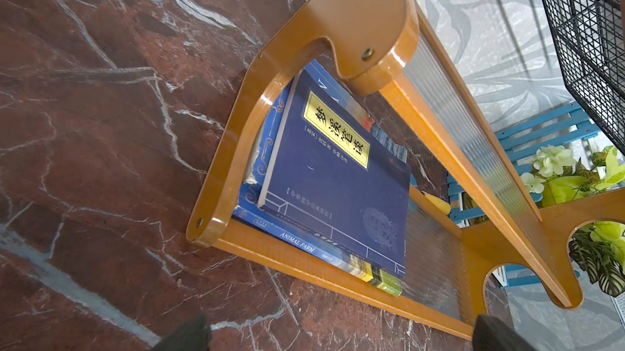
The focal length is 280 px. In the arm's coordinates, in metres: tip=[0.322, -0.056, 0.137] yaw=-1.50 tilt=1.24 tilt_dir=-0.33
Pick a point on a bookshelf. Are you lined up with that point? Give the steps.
Bookshelf: at (360, 19)
Where the gripper would land if lowered vertically: (182, 348)
Offset right in the picture ≈ -0.015 m (as if seen from straight overhead; perspective puts the point's pixel right of the landing spot)
Offset up in the picture ≈ 0.132 m
Picture right, in the arm's axes = (cos(yaw), sin(yaw)) = (cos(-1.50), sin(-1.50)) = (0.071, -0.997)
Picture up, in the arm's axes = (-sin(yaw), cos(yaw)) = (0.997, 0.071)
Move = offset right × picture right + offset up × picture up = -0.015 × (0.071, -0.997) + 0.132 × (0.997, 0.071) = (0.131, 0.024) m
New position = tip + move = (0.322, -0.056) + (0.131, 0.024) = (0.453, -0.032) m
Length of the move = √(0.131² + 0.024²) = 0.133 m
Lined up (within 0.02 m)? 0.133 ≥ 0.02, so no
